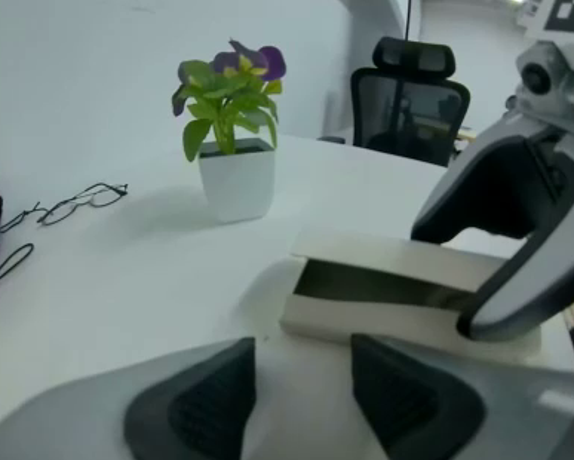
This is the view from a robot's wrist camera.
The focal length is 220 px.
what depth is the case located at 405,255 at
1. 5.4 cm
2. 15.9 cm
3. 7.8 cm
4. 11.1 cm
4
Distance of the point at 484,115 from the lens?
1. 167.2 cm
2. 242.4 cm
2
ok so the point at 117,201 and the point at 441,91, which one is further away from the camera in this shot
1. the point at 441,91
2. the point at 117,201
1
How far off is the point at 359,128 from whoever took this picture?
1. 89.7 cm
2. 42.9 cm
1
